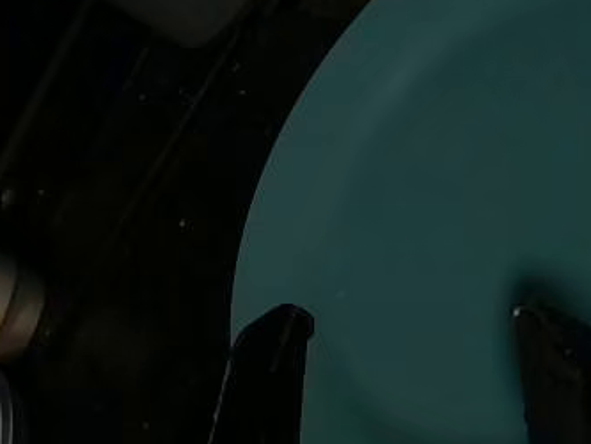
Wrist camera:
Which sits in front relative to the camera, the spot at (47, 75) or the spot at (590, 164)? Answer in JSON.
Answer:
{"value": "spot at (590, 164)"}
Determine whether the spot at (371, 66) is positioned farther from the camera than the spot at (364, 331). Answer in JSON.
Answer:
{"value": true}
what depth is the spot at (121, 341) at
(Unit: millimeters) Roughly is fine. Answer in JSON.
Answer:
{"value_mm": 380}
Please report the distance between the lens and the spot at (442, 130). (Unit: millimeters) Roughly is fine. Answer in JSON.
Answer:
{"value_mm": 240}
